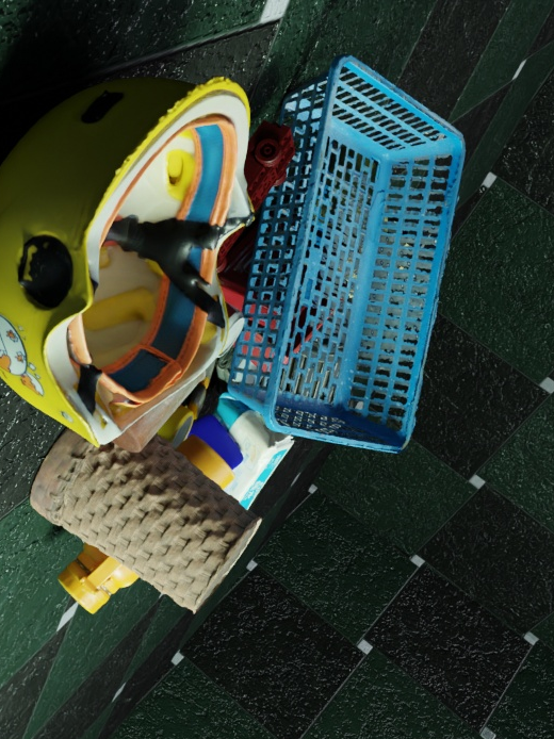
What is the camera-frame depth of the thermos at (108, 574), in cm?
114.3
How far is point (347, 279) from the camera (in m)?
0.976
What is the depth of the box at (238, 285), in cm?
115.3
